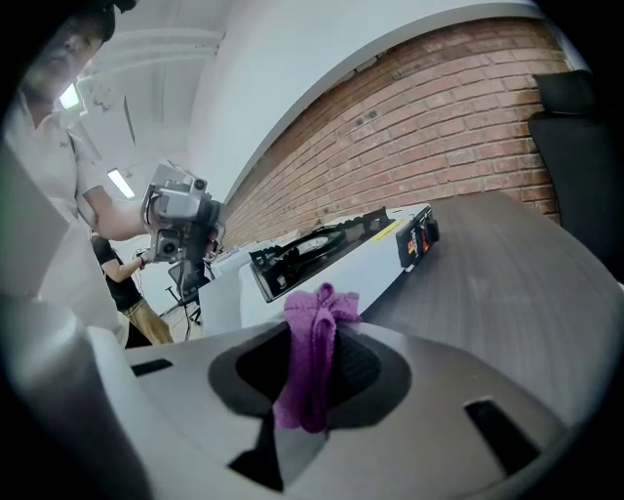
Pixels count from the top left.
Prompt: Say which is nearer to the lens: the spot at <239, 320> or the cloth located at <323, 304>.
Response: Of the spot at <239, 320> and the cloth located at <323, 304>, the lower depth value goes to the cloth located at <323, 304>.

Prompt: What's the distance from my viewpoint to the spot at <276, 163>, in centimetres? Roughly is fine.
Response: The distance from the camera to the spot at <276, 163> comes out to 102 cm.

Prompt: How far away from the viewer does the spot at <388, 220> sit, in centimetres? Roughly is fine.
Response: The distance from the camera to the spot at <388, 220> comes out to 21 cm.

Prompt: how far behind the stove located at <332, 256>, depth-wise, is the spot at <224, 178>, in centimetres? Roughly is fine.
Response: The range offset of the spot at <224, 178> beyond the stove located at <332, 256> is 125 cm.

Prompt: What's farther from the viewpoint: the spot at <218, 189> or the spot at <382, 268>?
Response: Of the spot at <218, 189> and the spot at <382, 268>, the one farther from the camera is the spot at <218, 189>.

